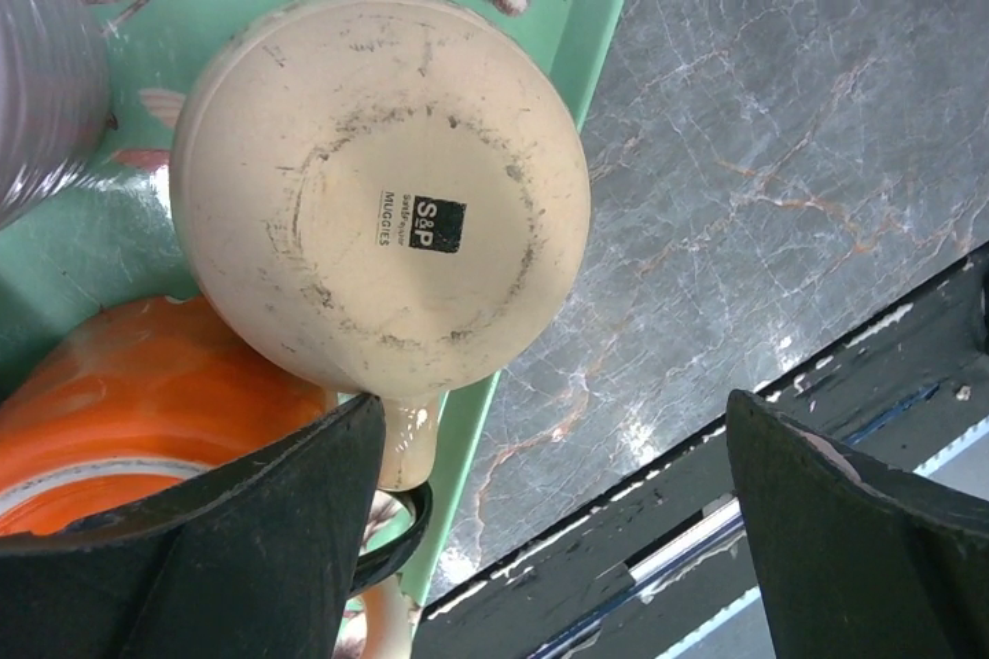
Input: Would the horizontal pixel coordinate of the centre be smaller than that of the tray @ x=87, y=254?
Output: No.
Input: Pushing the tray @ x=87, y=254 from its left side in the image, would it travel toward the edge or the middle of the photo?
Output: The middle.
